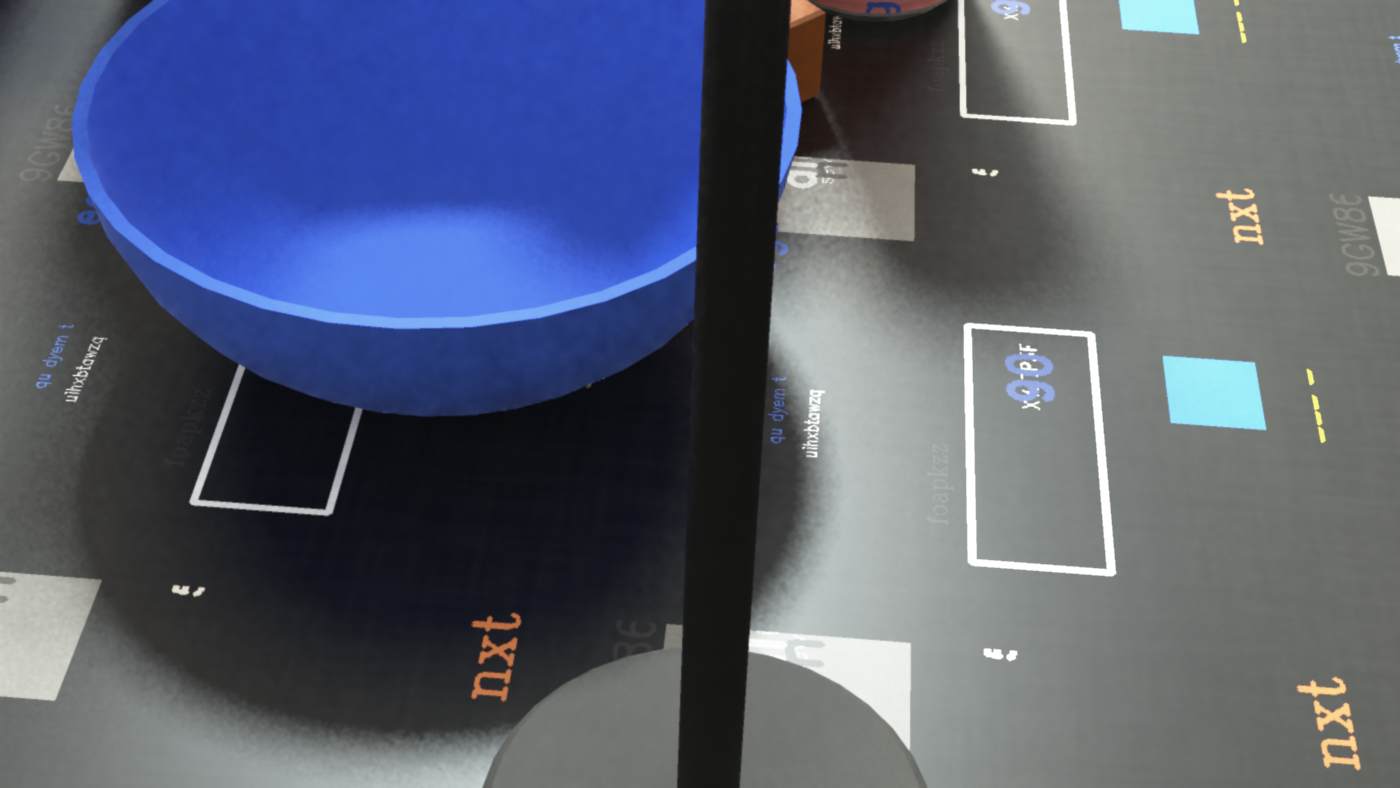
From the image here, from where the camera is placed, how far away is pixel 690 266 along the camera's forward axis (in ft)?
1.373

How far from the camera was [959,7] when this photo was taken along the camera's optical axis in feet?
1.939

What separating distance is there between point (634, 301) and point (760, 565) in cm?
6.0

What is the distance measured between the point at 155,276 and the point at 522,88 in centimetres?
12.9

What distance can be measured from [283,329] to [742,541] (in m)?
0.120

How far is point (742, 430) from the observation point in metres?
0.312

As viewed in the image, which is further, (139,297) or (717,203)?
(139,297)

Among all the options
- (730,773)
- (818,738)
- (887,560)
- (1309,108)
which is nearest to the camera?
(730,773)

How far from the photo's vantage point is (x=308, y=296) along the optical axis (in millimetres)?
485

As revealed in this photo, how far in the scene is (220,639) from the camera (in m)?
0.415

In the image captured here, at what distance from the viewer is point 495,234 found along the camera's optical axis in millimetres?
504

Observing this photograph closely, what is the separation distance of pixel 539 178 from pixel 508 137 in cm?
1.3

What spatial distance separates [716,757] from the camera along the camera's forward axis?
1.181ft

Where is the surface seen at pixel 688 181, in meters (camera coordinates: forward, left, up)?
(0.496, 0.003, 0.048)

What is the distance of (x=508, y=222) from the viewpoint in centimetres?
50.7

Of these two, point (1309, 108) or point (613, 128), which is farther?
point (1309, 108)

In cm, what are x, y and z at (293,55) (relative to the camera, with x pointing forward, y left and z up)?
(50.9, 9.4, 7.9)
